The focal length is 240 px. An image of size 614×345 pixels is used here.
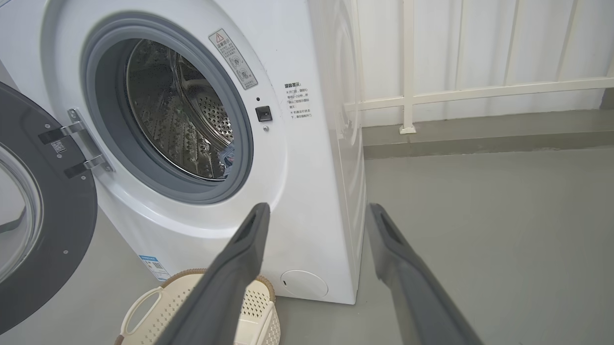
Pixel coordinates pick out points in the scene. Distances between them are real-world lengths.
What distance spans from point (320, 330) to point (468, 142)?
35.40 inches

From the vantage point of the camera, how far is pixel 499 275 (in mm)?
505

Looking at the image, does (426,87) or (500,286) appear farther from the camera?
(426,87)

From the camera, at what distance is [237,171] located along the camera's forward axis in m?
0.405

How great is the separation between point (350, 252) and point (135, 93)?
1.729 ft

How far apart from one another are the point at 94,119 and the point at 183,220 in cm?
24.8

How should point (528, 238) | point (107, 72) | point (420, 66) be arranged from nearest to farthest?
point (107, 72) < point (528, 238) < point (420, 66)

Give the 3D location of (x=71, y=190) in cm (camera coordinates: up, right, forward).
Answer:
(-3.2, -42.5, 42.7)

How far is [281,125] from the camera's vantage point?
0.340m

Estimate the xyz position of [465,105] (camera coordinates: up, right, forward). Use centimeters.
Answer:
(27.5, 64.6, 96.8)

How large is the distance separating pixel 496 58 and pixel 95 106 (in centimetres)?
117.1

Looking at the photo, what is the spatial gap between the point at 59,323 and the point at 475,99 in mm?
1561

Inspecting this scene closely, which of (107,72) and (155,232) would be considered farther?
(155,232)

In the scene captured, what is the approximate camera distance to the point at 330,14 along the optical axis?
32.8cm

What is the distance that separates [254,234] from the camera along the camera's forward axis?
79 mm

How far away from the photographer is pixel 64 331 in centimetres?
60.1

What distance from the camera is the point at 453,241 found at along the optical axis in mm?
611

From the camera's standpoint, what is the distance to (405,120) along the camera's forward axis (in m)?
0.955

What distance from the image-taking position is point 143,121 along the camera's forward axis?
513mm

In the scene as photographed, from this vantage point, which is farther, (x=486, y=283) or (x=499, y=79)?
(x=499, y=79)

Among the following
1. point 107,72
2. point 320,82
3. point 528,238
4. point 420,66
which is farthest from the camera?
point 420,66

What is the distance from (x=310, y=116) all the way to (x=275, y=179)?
5.22 inches

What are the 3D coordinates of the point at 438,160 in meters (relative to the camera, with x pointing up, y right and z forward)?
(0.047, 0.529, 0.960)
